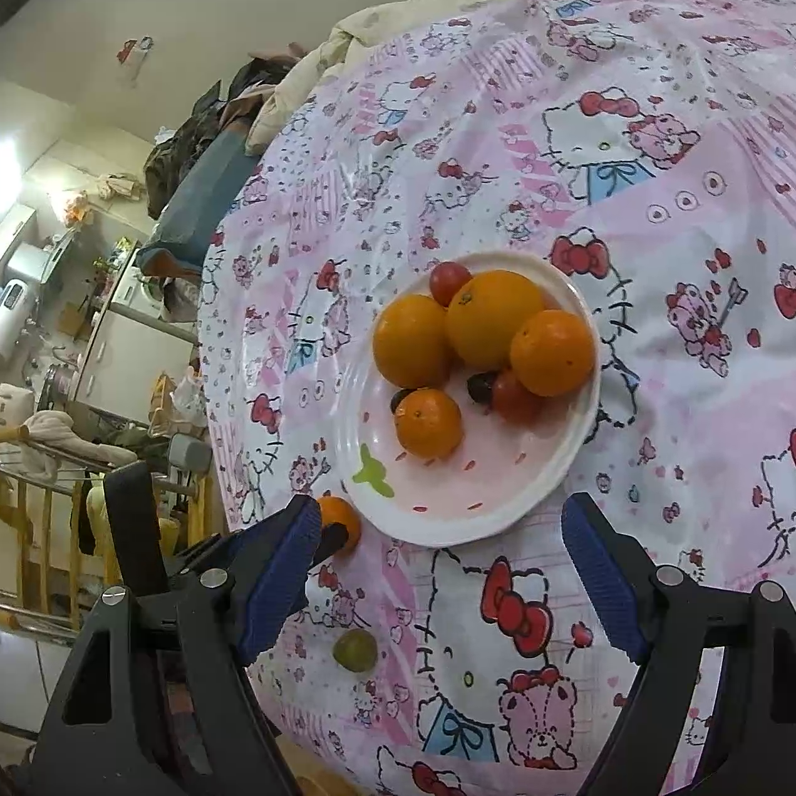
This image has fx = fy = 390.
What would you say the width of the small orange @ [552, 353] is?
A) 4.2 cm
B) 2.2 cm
A
